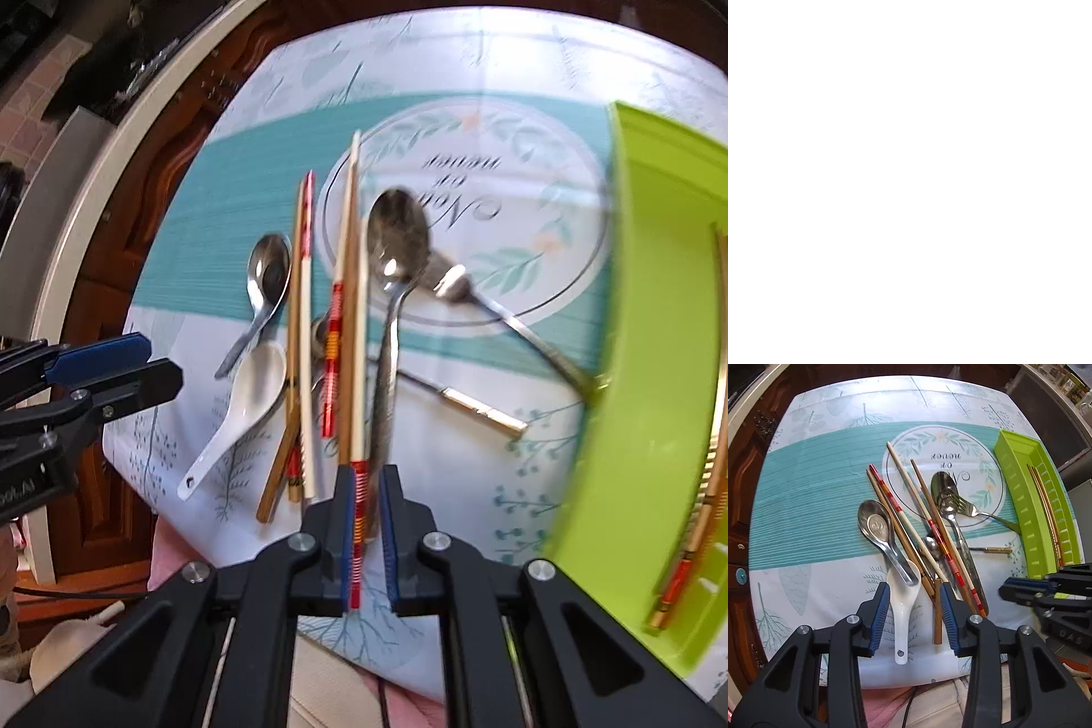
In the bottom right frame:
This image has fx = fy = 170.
| depth to the fork @ (965,507) | 229 mm. |
| range to the spot at (937,458) | 244 mm. |
| estimated 3D distance, the green tray @ (1032,509) to the fork @ (965,507) | 102 mm. |
| camera range to the white ceramic spoon @ (902,608) | 192 mm. |
